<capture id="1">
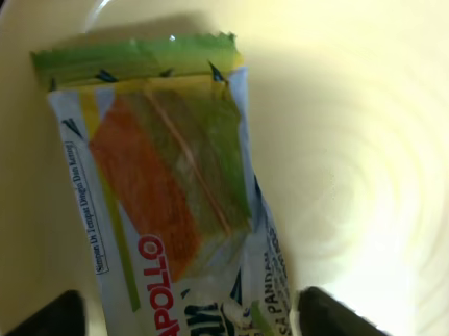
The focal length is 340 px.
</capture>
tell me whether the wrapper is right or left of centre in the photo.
Left.
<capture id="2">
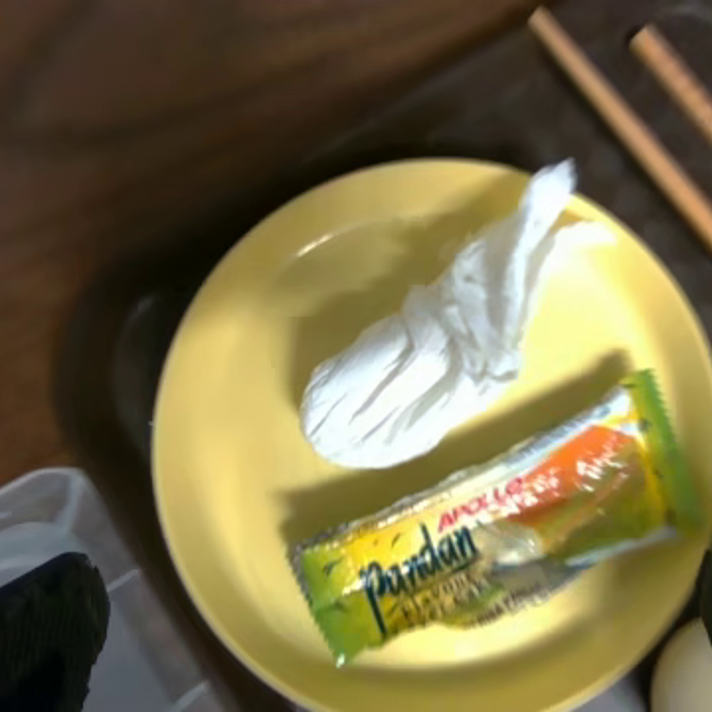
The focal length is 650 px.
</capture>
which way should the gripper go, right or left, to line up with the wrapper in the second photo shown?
Right.
